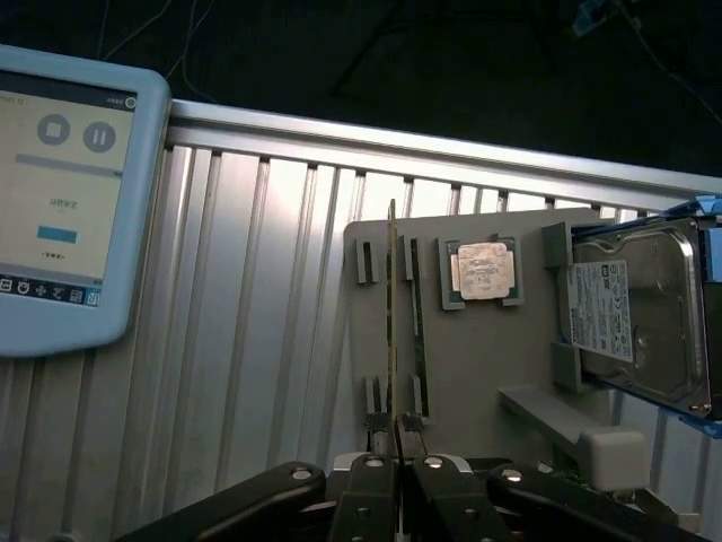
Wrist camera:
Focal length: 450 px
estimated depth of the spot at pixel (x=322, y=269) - 36cm
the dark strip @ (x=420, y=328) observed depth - 34cm
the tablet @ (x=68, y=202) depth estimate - 33cm
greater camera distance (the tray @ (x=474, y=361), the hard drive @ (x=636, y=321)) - the tray
